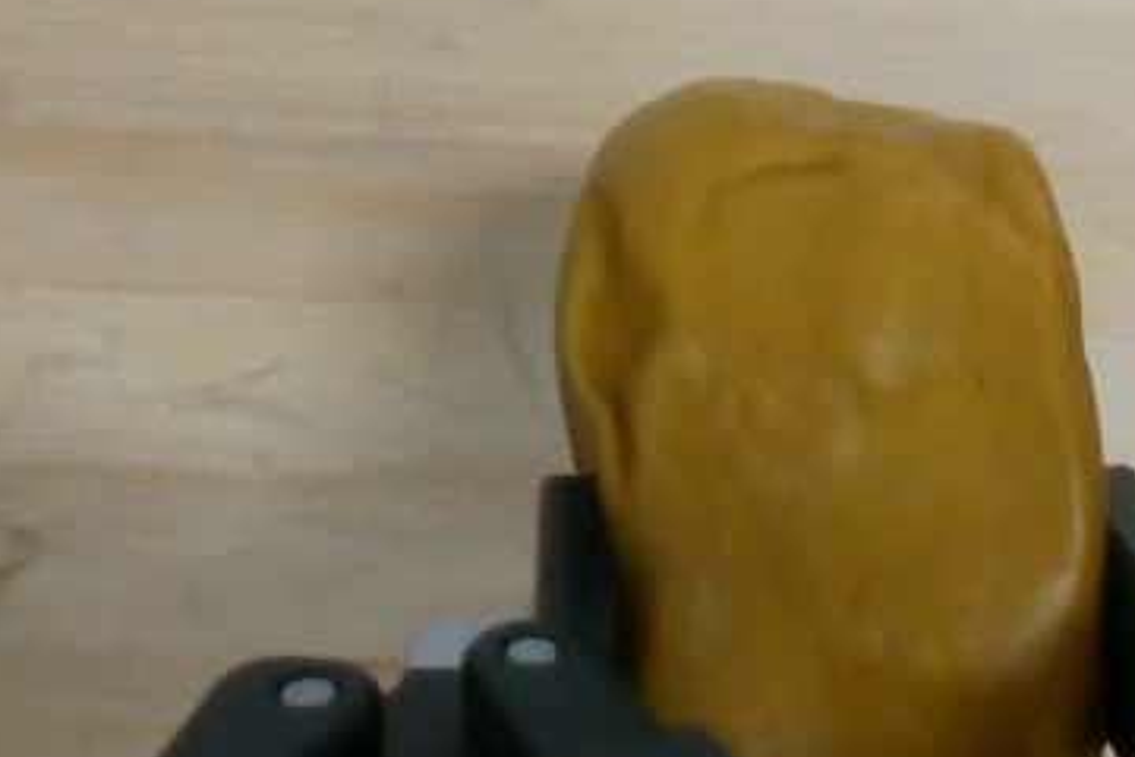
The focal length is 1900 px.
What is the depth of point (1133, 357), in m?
0.263
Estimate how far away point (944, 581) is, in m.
0.167
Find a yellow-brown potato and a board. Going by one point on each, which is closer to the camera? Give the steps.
Yellow-brown potato: pixel (827, 376), depth ≈ 17.5 cm
Board: pixel (231, 23), depth ≈ 27.3 cm
Comparison: 17.5 < 27.3
Closer to the camera: yellow-brown potato
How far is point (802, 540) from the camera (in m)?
0.169
